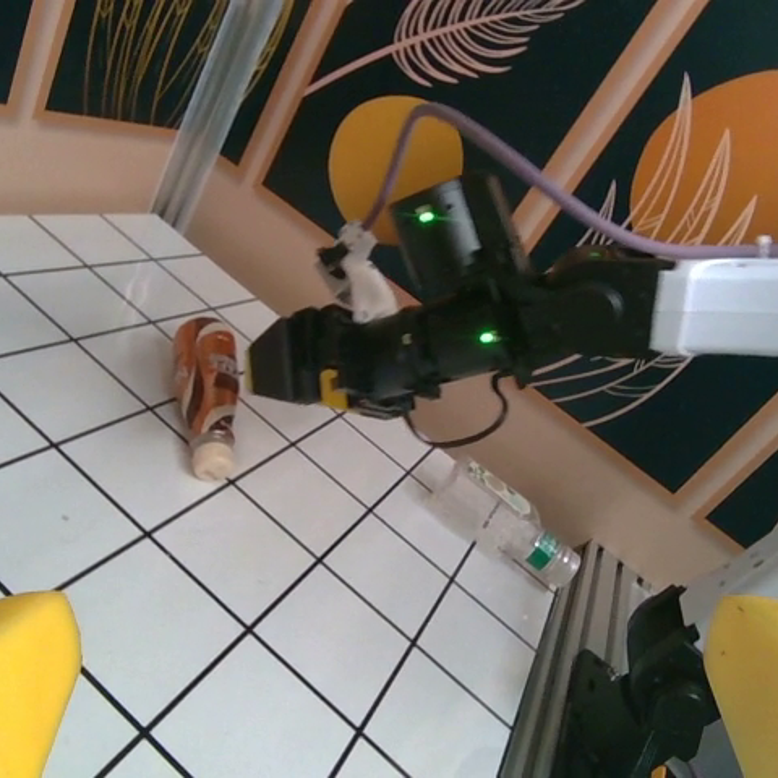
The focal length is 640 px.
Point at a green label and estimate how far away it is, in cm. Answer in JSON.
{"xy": [540, 553], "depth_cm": 65.2}
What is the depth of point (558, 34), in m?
0.676
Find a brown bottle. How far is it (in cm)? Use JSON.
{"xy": [206, 389], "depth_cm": 55.0}
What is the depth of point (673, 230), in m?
0.685
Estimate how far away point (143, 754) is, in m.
0.344
